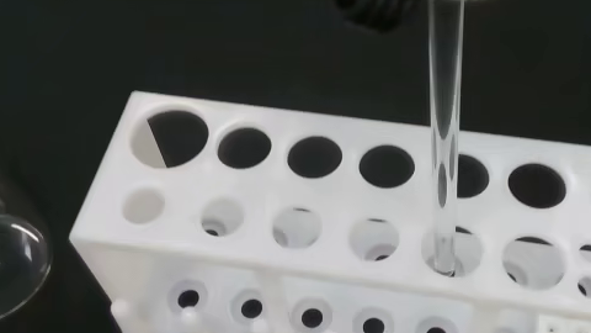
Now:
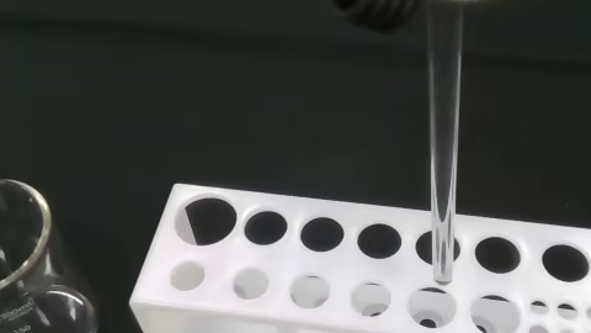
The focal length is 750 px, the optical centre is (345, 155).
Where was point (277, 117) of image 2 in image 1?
[272, 27]
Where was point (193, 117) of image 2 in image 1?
[174, 25]
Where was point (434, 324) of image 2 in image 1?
[453, 272]
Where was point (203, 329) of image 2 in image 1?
[173, 271]
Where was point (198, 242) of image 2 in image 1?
[164, 162]
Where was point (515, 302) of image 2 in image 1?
[559, 246]
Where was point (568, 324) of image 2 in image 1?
out of view
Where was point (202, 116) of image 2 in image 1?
[184, 24]
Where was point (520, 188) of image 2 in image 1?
[559, 111]
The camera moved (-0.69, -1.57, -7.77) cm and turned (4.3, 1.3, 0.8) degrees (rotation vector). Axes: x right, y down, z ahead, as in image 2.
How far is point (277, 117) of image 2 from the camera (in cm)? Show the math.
In image 1: (272, 27)
Lens distortion: small
With the camera's turn undone = (272, 27) rotated by (-4.3, -1.3, -0.8) degrees = (254, 85)
Shift in y = 85 - 117 = -32 px
Pixels from centre = 85 - 155 = -70 px
Depth = (focal length * move down - pixels from centre * move ahead) / shift = (750 * (-1.57) - (-70) * (-7.77)) / (-32) = (-1177.5 - 543.9) / (-32) = -1721.4 / (-32) = 53.8 cm
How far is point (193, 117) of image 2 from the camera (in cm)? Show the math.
In image 1: (174, 25)
Lens distortion: small
With the camera's turn undone = (174, 25) rotated by (-4.3, -1.3, -0.8) degrees = (156, 84)
Shift in x = 156 - 193 = -37 px
Pixels from centre = 156 - 345 = -189 px
Depth = (focal length * move right - pixels from centre * move ahead) / shift = (750 * (-0.69) - (-189) * (-7.77)) / (-37) = (-517.5 - 1468.53) / (-37) = -1986.03 / (-37) = 53.7 cm
